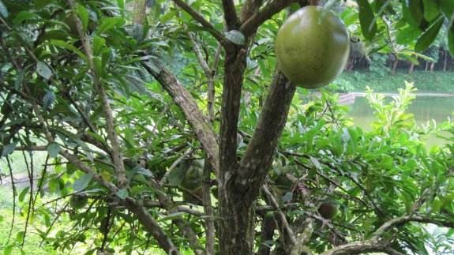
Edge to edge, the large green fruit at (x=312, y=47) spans 0.2 m.
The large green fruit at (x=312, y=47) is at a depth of 1.9 m.
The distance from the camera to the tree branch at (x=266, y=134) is 2.4 m.
